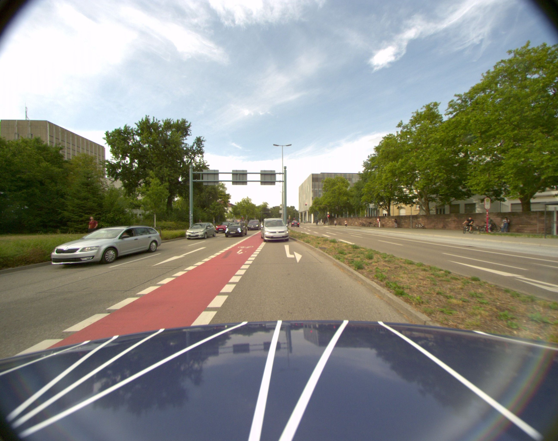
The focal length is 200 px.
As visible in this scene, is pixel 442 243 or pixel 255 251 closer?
pixel 255 251

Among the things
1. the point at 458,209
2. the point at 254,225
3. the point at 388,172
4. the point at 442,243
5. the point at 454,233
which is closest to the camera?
the point at 442,243

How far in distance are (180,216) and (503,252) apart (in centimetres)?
3585

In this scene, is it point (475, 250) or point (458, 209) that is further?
point (458, 209)

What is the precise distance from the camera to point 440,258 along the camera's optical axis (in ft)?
28.3

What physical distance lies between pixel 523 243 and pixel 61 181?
4514cm

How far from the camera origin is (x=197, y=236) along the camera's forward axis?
17.1 meters

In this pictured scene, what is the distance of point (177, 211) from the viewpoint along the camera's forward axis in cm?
3346

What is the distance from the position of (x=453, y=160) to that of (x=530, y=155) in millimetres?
7460

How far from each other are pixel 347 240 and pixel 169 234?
15057mm

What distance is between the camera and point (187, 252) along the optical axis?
11.2 m

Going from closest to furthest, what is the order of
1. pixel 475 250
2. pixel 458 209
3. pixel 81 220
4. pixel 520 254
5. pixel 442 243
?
pixel 520 254
pixel 475 250
pixel 442 243
pixel 81 220
pixel 458 209

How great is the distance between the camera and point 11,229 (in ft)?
66.3

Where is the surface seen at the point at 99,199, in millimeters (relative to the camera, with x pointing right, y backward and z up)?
(-19915, -21638, 2537)

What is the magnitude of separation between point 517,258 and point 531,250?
4.09m

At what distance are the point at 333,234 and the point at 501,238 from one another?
45.0 feet

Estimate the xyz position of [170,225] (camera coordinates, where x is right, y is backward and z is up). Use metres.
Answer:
(-15.72, -28.12, -0.40)

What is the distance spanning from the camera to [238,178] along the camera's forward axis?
2267cm

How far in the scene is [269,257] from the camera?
8889 millimetres

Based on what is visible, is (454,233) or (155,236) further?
(454,233)

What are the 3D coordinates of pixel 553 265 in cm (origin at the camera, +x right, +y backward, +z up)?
(1058, -758, -164)

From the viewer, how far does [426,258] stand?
8.38m

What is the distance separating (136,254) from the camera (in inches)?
364
